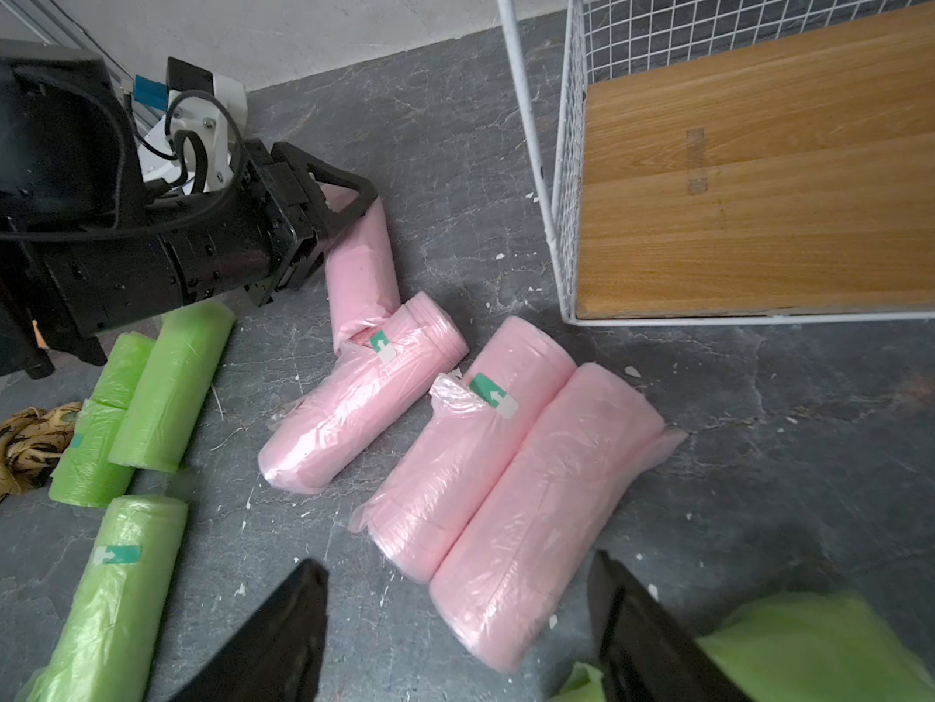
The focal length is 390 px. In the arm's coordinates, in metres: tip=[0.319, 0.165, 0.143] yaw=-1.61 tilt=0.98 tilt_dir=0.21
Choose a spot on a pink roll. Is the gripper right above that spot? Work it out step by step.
Pink roll: at (429, 498)
Where the gripper would land: (535, 572)
Error right in the image ≈ -0.050 m
Error up in the image ≈ 0.029 m
Image right, in the arm's axes = (cos(yaw), sin(yaw)) = (cos(-1.61), sin(-1.61)) = (-0.039, -0.999)
Image up, in the arm's axes = (-sin(yaw), cos(yaw)) = (0.999, -0.039)
Move = error right · image right + error up · image up = -0.050 · (-0.039, -0.999) + 0.029 · (0.999, -0.039) = (0.031, 0.049) m
New position = tip + move = (0.319, 0.165) + (0.031, 0.049) = (0.350, 0.214) m
Distance to move = √(0.031² + 0.049²) = 0.058 m
Lined up (within 0.02 m)? 0.058 ≥ 0.02, so no
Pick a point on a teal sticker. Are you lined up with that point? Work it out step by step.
Teal sticker: at (106, 554)
Where the gripper would land: (535, 572)
Error right in the image ≈ -0.283 m
Error up in the image ≈ 0.005 m
Image right, in the arm's axes = (cos(yaw), sin(yaw)) = (cos(-1.61), sin(-1.61)) = (-0.039, -0.999)
Image up, in the arm's axes = (-sin(yaw), cos(yaw)) = (0.999, -0.039)
Move = error right · image right + error up · image up = -0.283 · (-0.039, -0.999) + 0.005 · (0.999, -0.039) = (0.016, 0.283) m
New position = tip + move = (0.319, 0.165) + (0.016, 0.283) = (0.335, 0.448) m
Distance to move = √(0.016² + 0.283²) = 0.283 m
Lined up (within 0.02 m)? 0.283 ≥ 0.02, so no
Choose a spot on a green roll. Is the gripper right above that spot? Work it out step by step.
Green roll: at (160, 420)
Where the gripper would land: (535, 572)
Error right in the image ≈ -0.284 m
Error up in the image ≈ 0.092 m
Image right, in the arm's axes = (cos(yaw), sin(yaw)) = (cos(-1.61), sin(-1.61)) = (-0.039, -0.999)
Image up, in the arm's axes = (-sin(yaw), cos(yaw)) = (0.999, -0.039)
Move = error right · image right + error up · image up = -0.284 · (-0.039, -0.999) + 0.092 · (0.999, -0.039) = (0.103, 0.280) m
New position = tip + move = (0.319, 0.165) + (0.103, 0.280) = (0.422, 0.445) m
Distance to move = √(0.103² + 0.280²) = 0.298 m
Lined up (within 0.02 m)? 0.298 ≥ 0.02, so no
